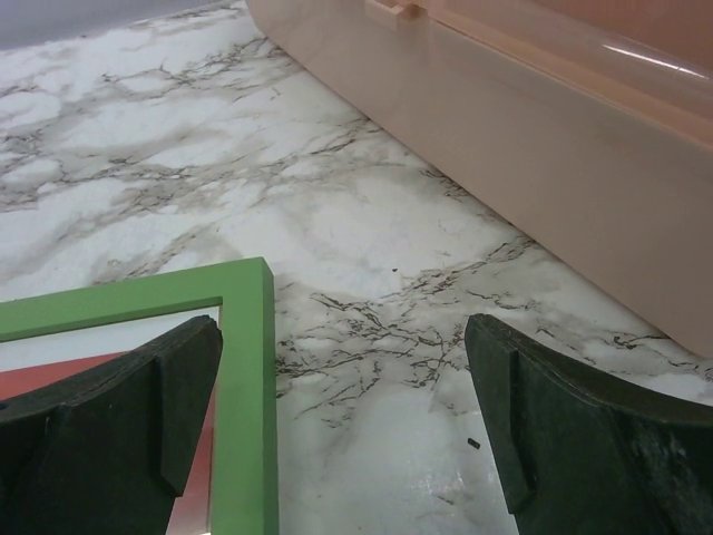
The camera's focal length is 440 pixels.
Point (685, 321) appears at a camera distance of 6.8 inches.
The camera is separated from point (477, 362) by 5.6 inches.
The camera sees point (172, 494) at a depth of 4.4 inches.
